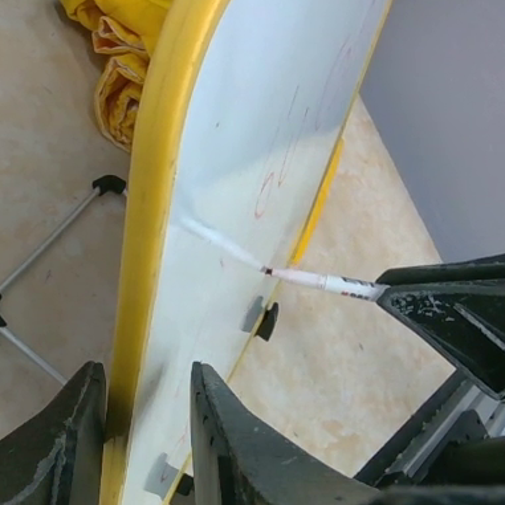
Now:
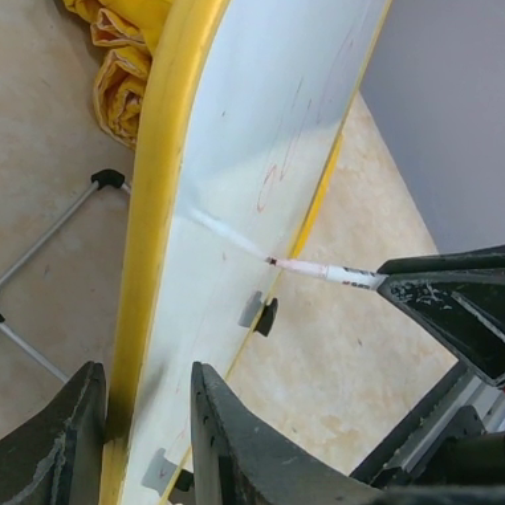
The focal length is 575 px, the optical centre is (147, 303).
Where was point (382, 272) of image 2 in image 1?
[382, 282]
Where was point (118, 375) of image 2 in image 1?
[117, 380]
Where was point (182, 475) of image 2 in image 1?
[183, 479]
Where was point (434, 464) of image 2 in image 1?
[436, 469]
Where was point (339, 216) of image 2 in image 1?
[340, 221]
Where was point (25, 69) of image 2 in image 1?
[27, 76]
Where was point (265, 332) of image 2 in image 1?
[266, 336]
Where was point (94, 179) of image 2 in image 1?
[96, 185]
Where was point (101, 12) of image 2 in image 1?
[102, 20]
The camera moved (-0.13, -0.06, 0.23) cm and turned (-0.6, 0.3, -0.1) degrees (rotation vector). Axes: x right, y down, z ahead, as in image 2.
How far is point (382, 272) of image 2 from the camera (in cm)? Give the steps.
Same point in image 1: (382, 282)
Lens distortion: small
With the camera's turn undone = (382, 282) rotated by (0.6, -0.3, 0.1) degrees = (379, 276)
Disparity in y = 276 − 272 = 4 px, too small to triangulate
Depth by eye ≈ 31.8 cm
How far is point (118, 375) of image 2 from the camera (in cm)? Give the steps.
Same point in image 1: (117, 380)
Lens distortion: small
With the camera's turn undone = (117, 380) rotated by (0.6, -0.3, 0.1) degrees = (114, 374)
Disparity in x = 114 − 118 = -4 px, too small to triangulate
Depth by eye ≈ 12.4 cm
